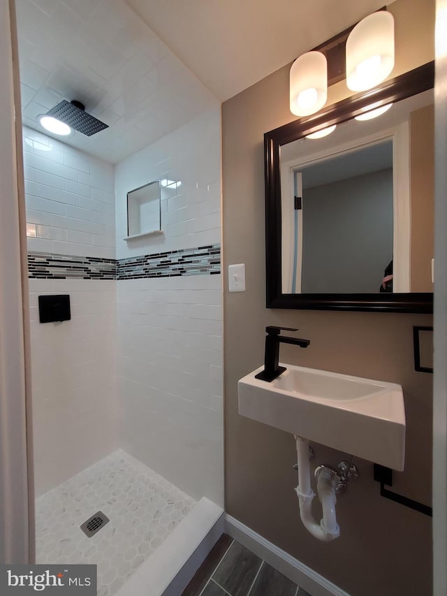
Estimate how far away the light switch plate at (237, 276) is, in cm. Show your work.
Edge pixels: (236, 264), (237, 292)
Physical span: about 14.3 cm
Apparent span = sqrt((237 - 236)^2 + (292 - 264)^2) = 28 px
Focal length: about 230 px
Distance = focal length * physical span / apparent span = 230 * 14.3 / 28 = 117.5 cm
